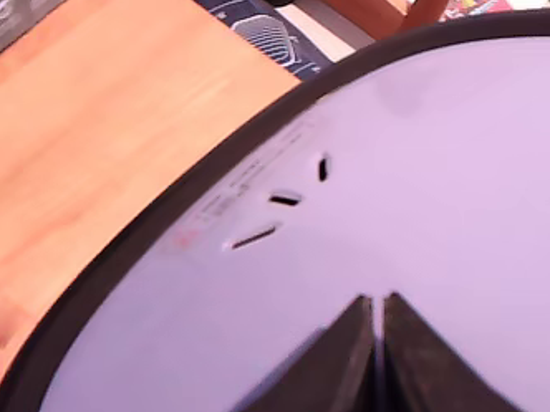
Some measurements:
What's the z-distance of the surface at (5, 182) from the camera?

43.4 centimeters

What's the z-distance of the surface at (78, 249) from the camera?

42.5 centimeters

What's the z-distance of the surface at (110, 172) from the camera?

44.8 centimeters

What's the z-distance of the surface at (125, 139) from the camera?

46.0 centimeters

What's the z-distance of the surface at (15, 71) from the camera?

46.6 centimeters

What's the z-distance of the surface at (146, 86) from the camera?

47.9 centimeters

